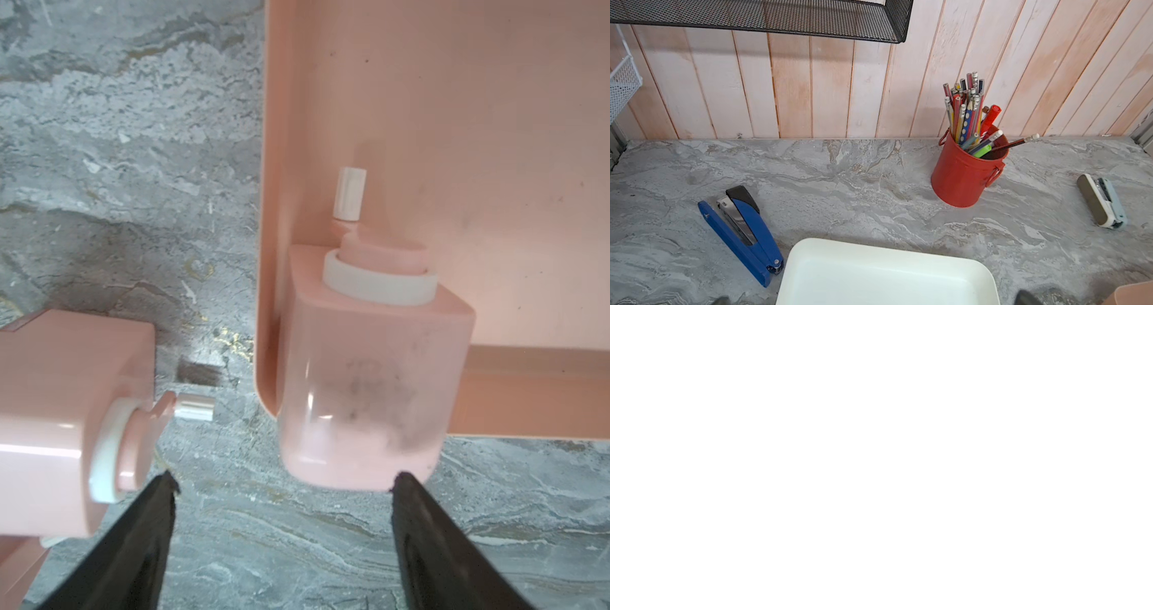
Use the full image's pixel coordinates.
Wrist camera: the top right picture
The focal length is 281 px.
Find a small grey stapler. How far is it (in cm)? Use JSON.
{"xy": [1103, 205], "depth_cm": 48.9}
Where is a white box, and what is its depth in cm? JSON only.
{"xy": [790, 257], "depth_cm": 35.0}
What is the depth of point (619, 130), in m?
0.500
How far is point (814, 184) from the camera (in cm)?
47.7
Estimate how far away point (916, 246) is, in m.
0.423
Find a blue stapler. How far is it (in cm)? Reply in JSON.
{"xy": [743, 232], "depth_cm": 38.3}
